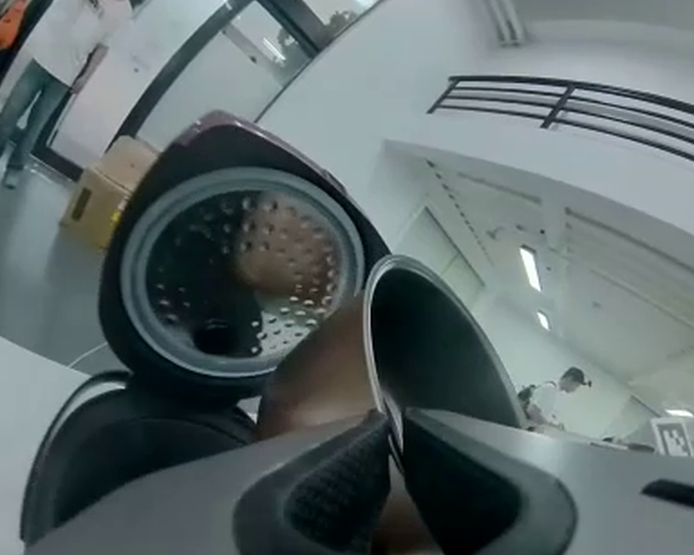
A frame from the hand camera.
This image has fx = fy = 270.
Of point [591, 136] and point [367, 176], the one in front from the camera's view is point [591, 136].
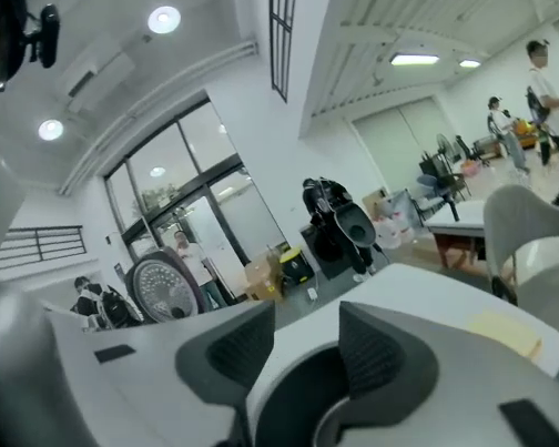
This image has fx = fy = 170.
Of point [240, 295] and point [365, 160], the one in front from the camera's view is point [365, 160].
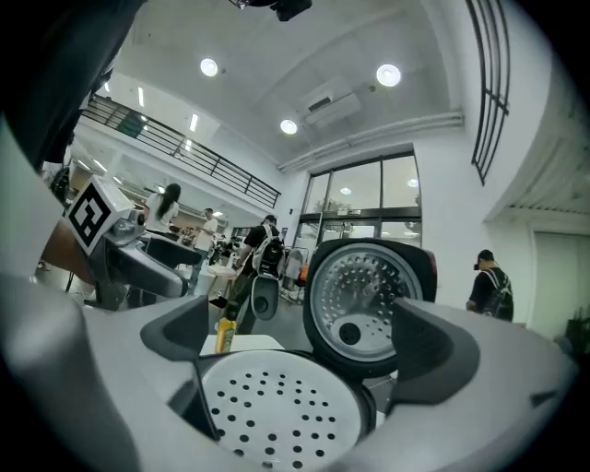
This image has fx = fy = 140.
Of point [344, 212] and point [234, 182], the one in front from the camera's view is point [344, 212].
